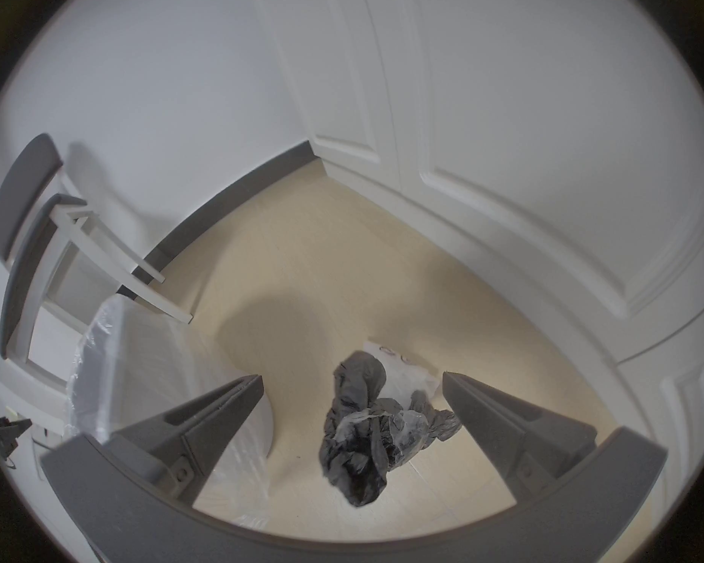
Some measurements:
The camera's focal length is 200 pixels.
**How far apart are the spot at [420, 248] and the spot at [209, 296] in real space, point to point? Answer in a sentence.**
The segment joining the spot at [420, 248] and the spot at [209, 296] has a length of 52.2 cm.

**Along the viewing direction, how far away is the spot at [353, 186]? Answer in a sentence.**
The spot at [353, 186] appears at a camera distance of 51.4 cm.

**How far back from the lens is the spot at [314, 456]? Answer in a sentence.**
The z-distance from the camera to the spot at [314, 456] is 20.7 cm.

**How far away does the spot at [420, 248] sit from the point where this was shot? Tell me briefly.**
The spot at [420, 248] sits 35.8 cm from the camera.

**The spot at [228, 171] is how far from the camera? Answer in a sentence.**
Measured from the camera, the spot at [228, 171] is 58.9 cm away.

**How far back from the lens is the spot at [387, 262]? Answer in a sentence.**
Relative to the camera, the spot at [387, 262] sits at a depth of 35.8 cm.

